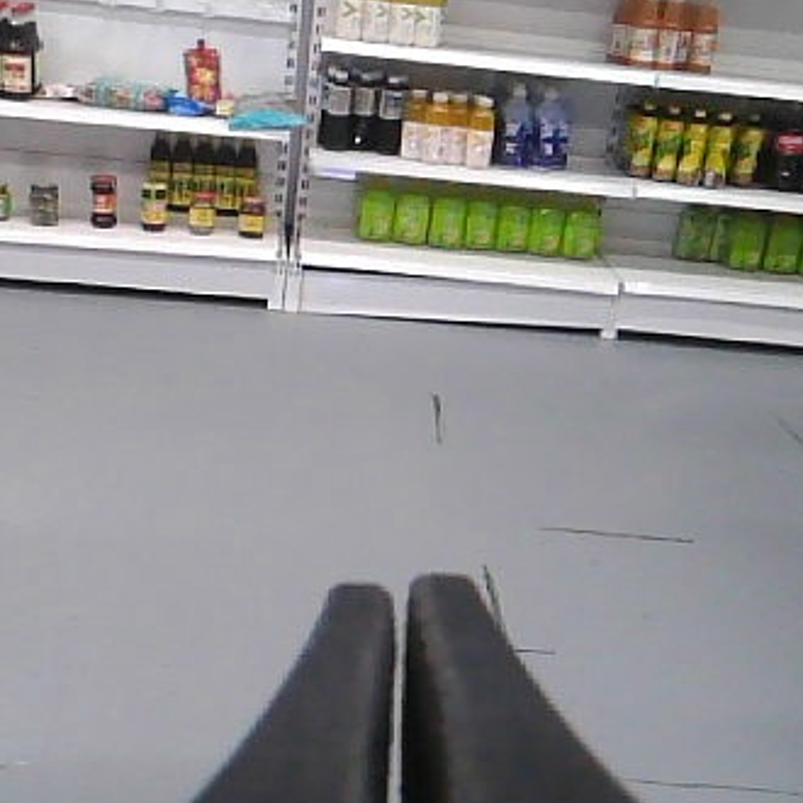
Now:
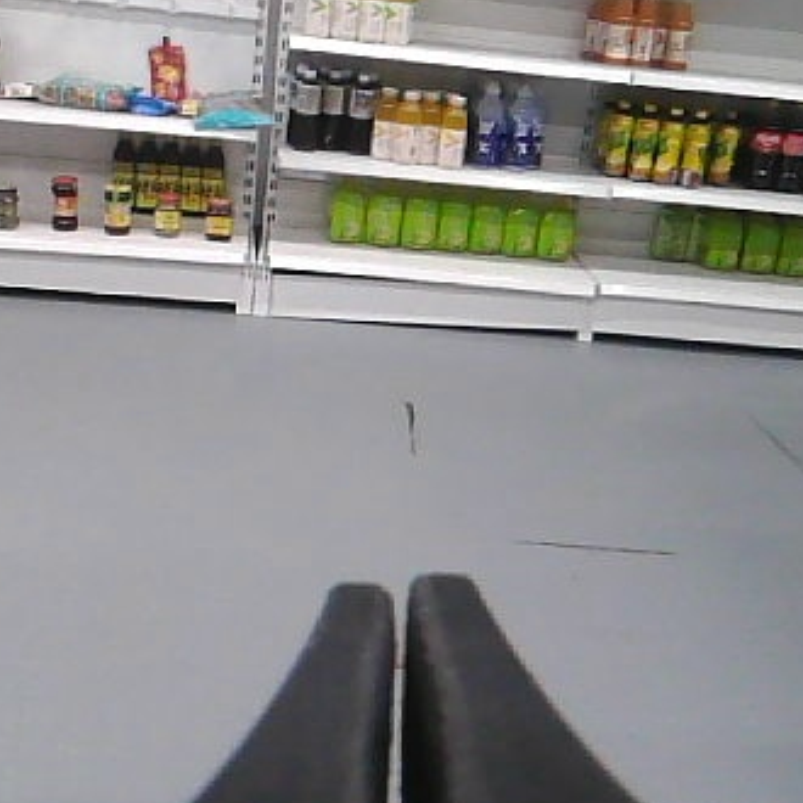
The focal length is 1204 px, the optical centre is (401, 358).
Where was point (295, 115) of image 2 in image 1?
[327, 116]
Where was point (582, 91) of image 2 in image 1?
[608, 93]
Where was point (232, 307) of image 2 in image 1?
[263, 303]
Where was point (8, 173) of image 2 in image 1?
[49, 172]
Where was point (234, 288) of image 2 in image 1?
[266, 284]
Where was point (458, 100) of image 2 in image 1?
[485, 102]
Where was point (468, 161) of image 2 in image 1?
[495, 162]
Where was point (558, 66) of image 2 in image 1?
[584, 69]
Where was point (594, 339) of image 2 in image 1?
[618, 336]
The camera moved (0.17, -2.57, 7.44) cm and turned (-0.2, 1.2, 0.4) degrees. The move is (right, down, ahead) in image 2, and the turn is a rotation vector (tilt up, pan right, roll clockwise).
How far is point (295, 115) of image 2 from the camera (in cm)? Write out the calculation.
Same point in image 1: (327, 116)
Lens distortion: small
Corrected for the turn = (327, 116) rotated by (0.2, -1.2, -0.4) degrees = (300, 112)
Disparity in x = 300 - 295 = 5 px, too small to triangulate
Depth by eye ≈ 315.5 cm
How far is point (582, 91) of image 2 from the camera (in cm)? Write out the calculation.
Same point in image 1: (608, 93)
Lens distortion: small
Corrected for the turn = (608, 93) rotated by (0.2, -1.2, -0.4) degrees = (580, 88)
Disparity in y = 88 - 91 = -3 px, too small to triangulate
Depth by eye ≈ 340.8 cm
